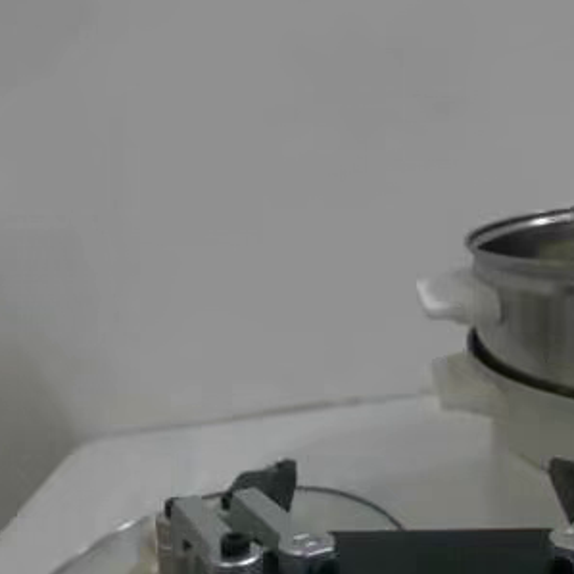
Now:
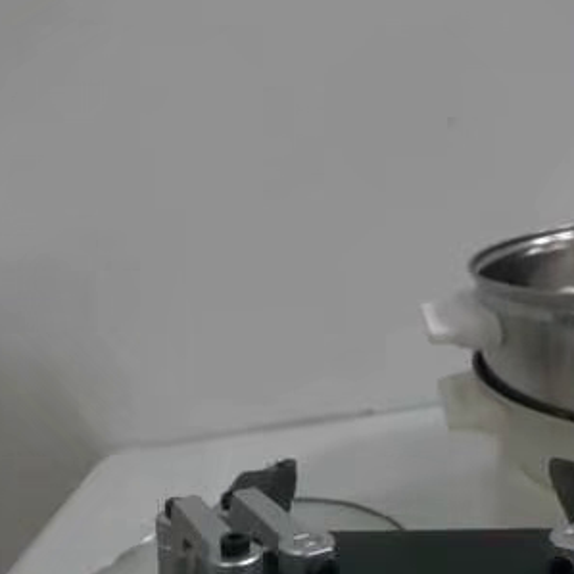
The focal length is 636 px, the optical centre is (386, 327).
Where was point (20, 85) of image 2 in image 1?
out of view
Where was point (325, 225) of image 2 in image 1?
[314, 207]
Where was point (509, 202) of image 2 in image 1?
[503, 187]
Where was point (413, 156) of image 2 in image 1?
[406, 137]
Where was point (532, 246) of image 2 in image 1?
[532, 227]
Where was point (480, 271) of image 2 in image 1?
[479, 246]
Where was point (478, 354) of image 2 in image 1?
[474, 334]
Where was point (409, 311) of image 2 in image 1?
[399, 297]
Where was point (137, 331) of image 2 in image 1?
[118, 313]
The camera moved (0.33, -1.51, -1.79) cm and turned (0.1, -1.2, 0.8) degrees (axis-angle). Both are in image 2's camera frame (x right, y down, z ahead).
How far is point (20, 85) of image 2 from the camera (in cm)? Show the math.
In image 1: out of view, so can't triangulate
Depth by eye: about 64.1 cm
